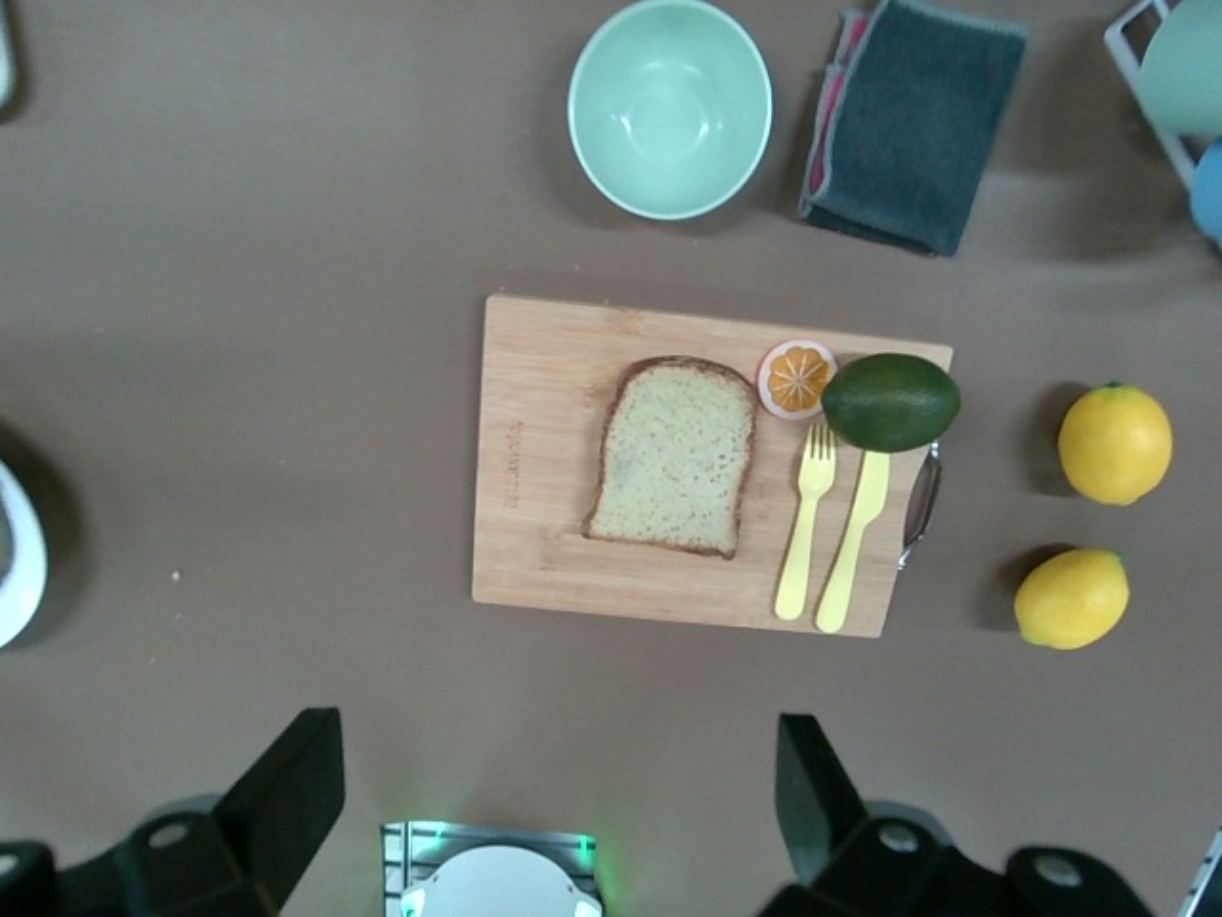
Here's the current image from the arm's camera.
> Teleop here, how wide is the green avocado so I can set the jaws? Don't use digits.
Nine centimetres.
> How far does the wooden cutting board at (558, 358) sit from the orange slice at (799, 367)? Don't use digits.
Seventeen centimetres.
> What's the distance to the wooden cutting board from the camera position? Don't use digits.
Fifty-two centimetres.
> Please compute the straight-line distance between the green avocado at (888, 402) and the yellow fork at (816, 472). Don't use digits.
Nine centimetres.
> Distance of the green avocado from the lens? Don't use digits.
Forty-seven centimetres.
